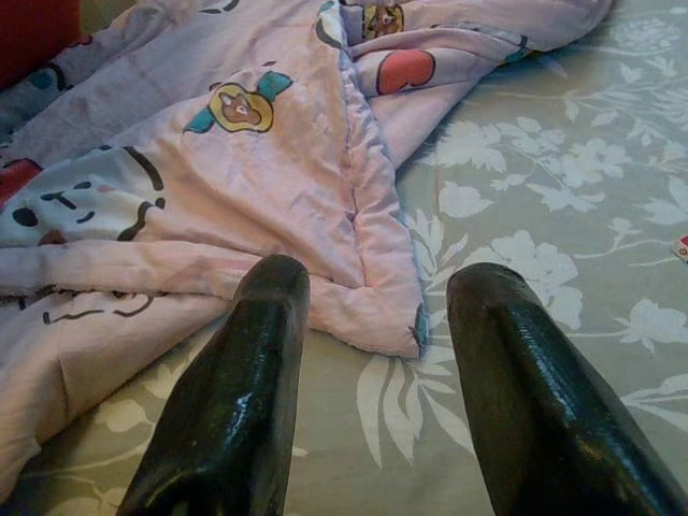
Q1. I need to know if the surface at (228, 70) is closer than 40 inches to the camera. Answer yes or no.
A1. Yes.

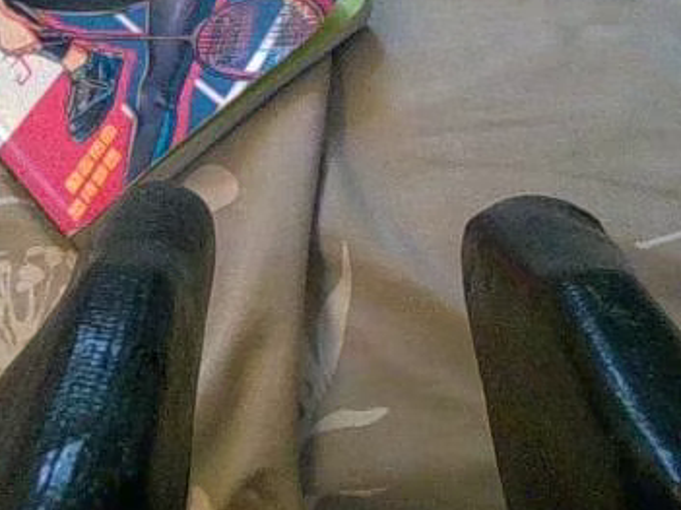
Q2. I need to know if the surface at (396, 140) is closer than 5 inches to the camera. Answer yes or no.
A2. No.

